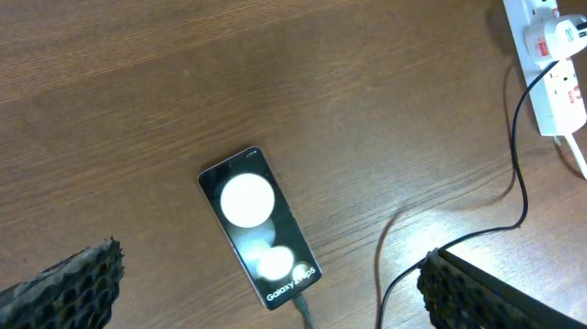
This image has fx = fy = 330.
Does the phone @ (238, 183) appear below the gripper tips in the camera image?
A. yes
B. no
B
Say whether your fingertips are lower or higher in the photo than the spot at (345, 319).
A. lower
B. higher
B
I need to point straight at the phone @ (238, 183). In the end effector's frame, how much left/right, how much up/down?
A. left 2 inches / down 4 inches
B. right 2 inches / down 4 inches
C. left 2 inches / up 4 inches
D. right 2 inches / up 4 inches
A
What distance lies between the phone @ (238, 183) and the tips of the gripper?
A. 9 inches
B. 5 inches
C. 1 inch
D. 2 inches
A
